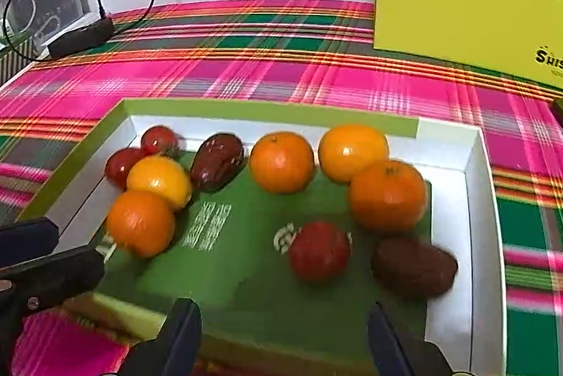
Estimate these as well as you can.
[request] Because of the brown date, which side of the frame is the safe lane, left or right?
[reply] left
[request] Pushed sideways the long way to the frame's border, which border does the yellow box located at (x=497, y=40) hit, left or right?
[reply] left
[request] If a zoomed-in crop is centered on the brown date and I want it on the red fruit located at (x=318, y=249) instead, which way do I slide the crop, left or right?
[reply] left
